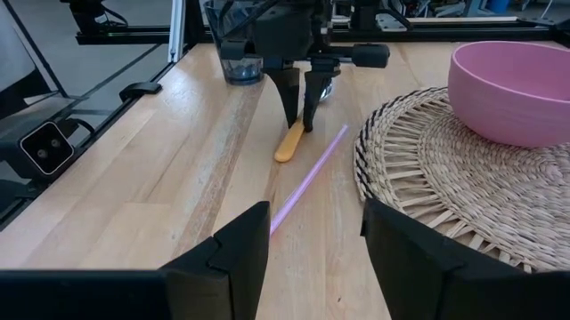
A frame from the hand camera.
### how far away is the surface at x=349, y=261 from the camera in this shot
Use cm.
21.4 cm

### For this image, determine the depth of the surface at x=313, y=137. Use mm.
339 mm

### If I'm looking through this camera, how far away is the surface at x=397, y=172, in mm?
281 mm

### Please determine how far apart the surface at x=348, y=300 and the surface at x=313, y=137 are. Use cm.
19.1 cm

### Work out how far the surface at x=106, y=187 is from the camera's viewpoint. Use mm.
287 mm

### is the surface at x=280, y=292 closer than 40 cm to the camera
Yes

